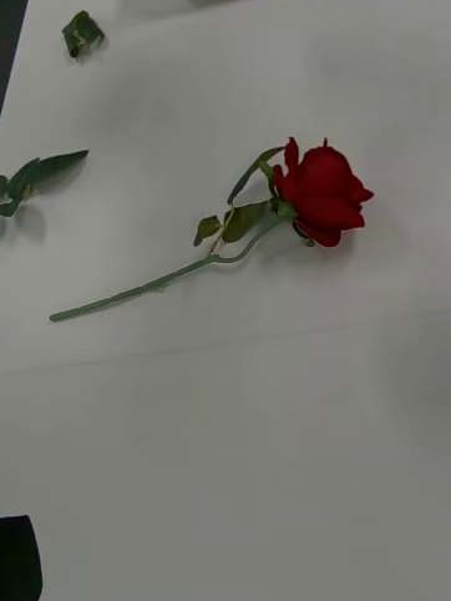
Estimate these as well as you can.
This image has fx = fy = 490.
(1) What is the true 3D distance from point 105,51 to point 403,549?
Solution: 64.5 centimetres
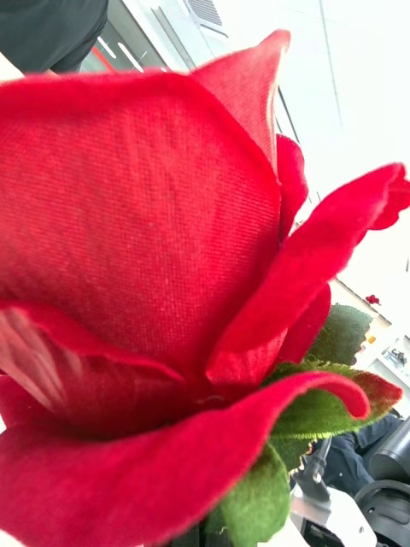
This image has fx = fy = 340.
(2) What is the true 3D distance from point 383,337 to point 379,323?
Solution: 22.7 centimetres
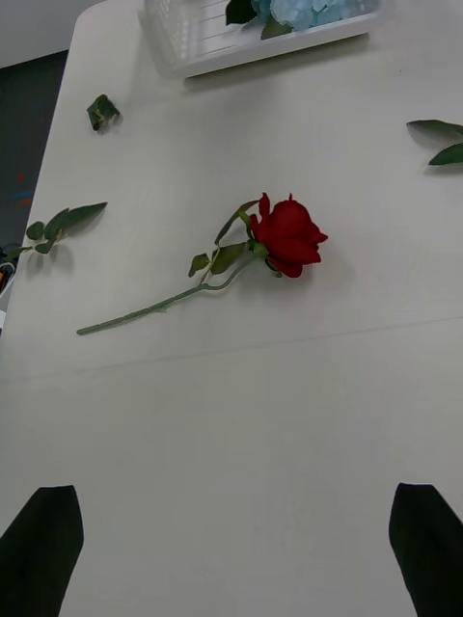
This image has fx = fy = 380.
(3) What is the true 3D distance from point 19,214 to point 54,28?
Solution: 132.8 centimetres
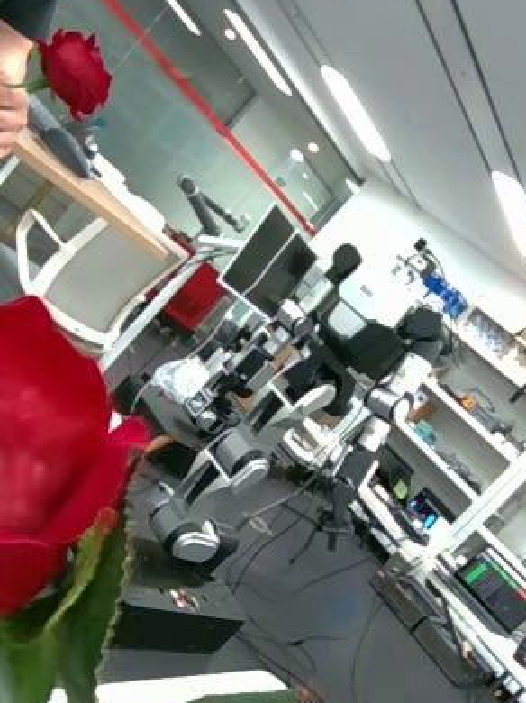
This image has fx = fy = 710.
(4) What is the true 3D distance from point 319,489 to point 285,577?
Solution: 186.0 centimetres
